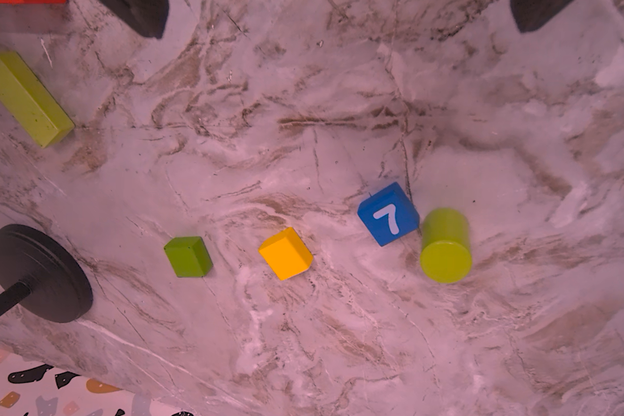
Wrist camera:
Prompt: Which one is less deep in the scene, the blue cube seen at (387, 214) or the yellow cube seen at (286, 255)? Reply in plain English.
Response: Between the yellow cube seen at (286, 255) and the blue cube seen at (387, 214), the nearer to the camera turns out to be the blue cube.

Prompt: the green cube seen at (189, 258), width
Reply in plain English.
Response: To grasp the green cube seen at (189, 258), the gripper must open about 3.3 centimetres.

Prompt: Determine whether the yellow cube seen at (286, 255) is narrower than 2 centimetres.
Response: nope

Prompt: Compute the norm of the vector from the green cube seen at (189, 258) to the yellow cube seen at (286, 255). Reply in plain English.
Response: The 3D distance between the green cube seen at (189, 258) and the yellow cube seen at (286, 255) comes to 8.9 centimetres.

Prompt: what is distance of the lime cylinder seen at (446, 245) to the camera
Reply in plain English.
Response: The photo places the lime cylinder seen at (446, 245) at a depth of 20.2 centimetres.

